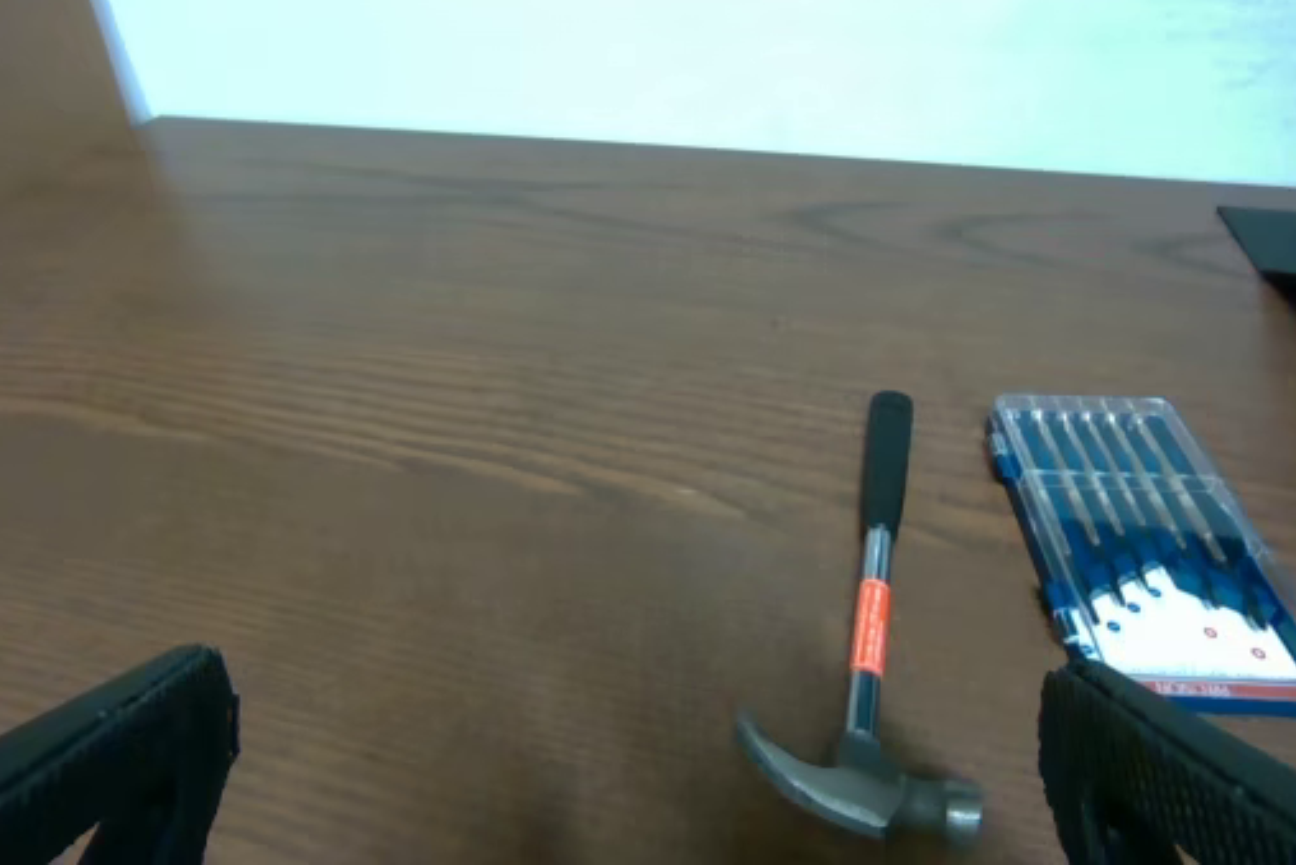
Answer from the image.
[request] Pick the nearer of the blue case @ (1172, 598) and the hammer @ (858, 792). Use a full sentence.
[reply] Of the two, the blue case @ (1172, 598) and the hammer @ (858, 792), the one nearest the camera is the hammer.
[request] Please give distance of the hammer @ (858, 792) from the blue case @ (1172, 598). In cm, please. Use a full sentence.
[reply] distance from the hammer @ (858, 792) to the blue case @ (1172, 598) is roughly 13.4 cm
